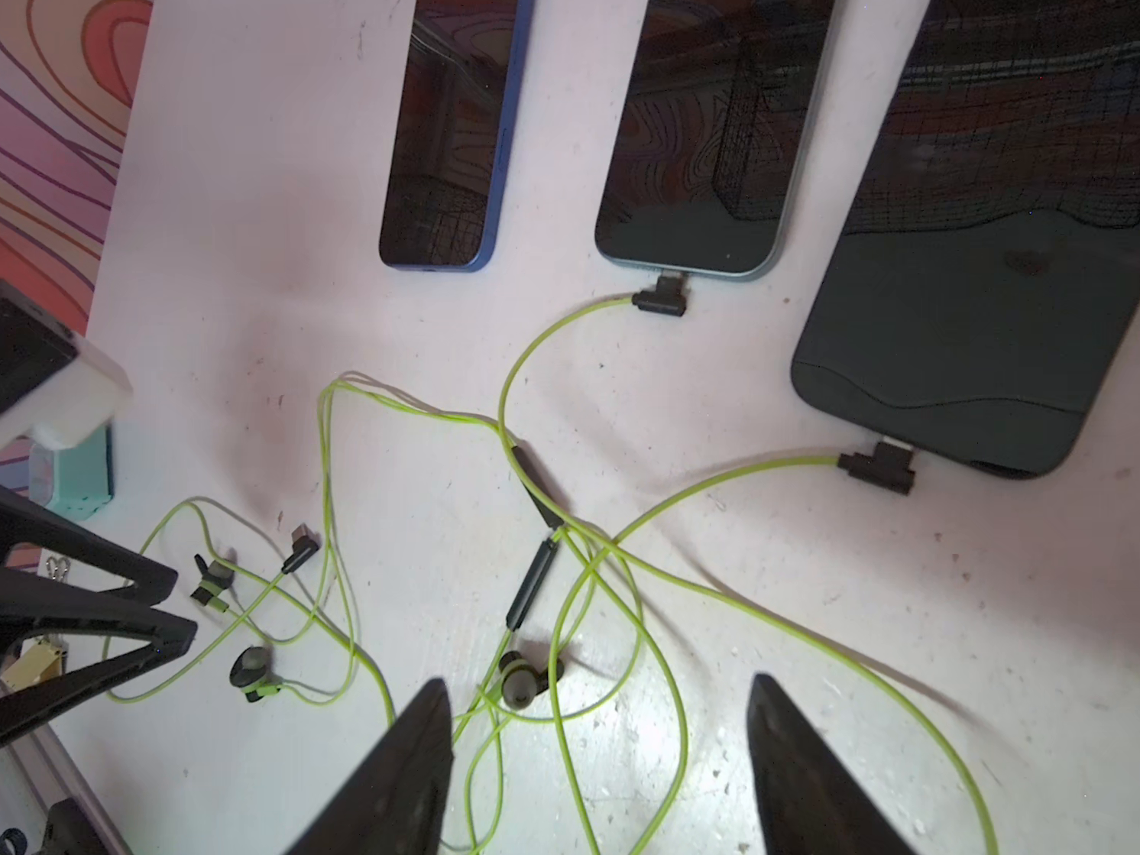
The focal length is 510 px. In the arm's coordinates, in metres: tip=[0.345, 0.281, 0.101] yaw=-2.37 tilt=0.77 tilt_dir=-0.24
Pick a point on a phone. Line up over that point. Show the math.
Phone: pixel (1078, 61)
Going straight down, the gripper lands at: (724, 616)
Offset right in the image ≈ 0.103 m
Offset up in the image ≈ 0.144 m
Image right, in the arm's axes = (cos(yaw), sin(yaw)) = (cos(-2.37), sin(-2.37)) = (-0.717, -0.697)
Image up, in the arm's axes = (-sin(yaw), cos(yaw)) = (0.697, -0.717)
Move = offset right × image right + offset up × image up = 0.103 × (-0.717, -0.697) + 0.144 × (0.697, -0.717) = (0.027, -0.175) m
Goal = tip + move = (0.345, 0.281) + (0.027, -0.175) = (0.372, 0.106) m
Length of the move = √(0.027² + (-0.175)²) = 0.177 m
Lined up before moving (within 0.02 m)? 0.177 ≥ 0.02, so no
